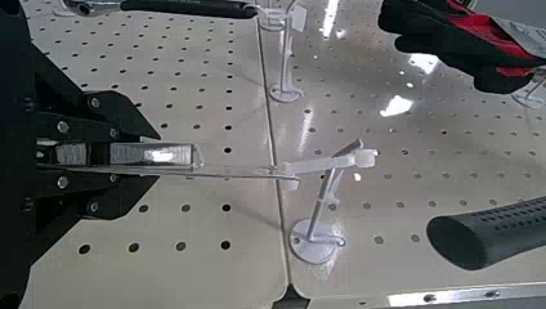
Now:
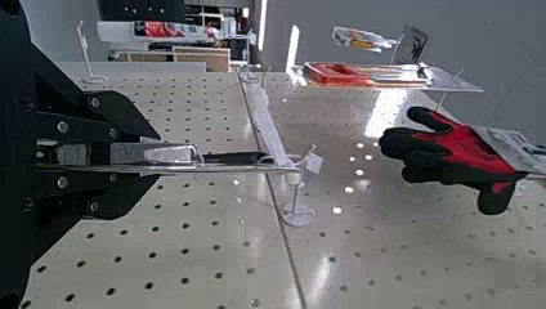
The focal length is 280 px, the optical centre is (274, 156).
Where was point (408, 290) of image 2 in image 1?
[385, 162]
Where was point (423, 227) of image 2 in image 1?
[416, 119]
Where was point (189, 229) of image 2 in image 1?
[177, 92]
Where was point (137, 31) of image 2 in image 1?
out of view
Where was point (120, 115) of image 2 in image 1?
on the gripper
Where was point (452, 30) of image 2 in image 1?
out of view
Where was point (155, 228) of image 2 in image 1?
[144, 87]
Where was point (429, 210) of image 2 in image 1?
[428, 108]
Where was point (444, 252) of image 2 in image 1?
[433, 141]
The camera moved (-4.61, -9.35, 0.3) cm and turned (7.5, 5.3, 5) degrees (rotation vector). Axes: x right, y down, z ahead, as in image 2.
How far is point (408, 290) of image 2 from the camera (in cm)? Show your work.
Match in image 1: (385, 162)
Lens distortion: small
Without the rotation = (385, 162) rotated by (-7.5, -5.3, -5) degrees = (359, 190)
Disparity in y = 190 - 290 = -100 px
Pixels from centre = 190 - 156 = 34 px
Depth = (focal length * move down - pixels from centre * move ahead) / disparity = (280 * (-9.35) - 34 * 0.3) / (-100) = (-2618 - 10.2) / (-100) = -2628.2 / (-100) = 26.3 cm
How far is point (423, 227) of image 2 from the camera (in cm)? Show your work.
Match in image 1: (416, 119)
Lens distortion: small
Without the rotation = (416, 119) rotated by (-7.5, -5.3, -5) degrees = (382, 146)
Disparity in y = 146 - 227 = -81 px
Pixels from centre = 146 - 156 = -10 px
Depth = (focal length * move down - pixels from centre * move ahead) / disparity = (280 * (-9.35) - (-10) * 0.3) / (-81) = (-2618 - (-3)) / (-81) = -2615 / (-81) = 32.3 cm
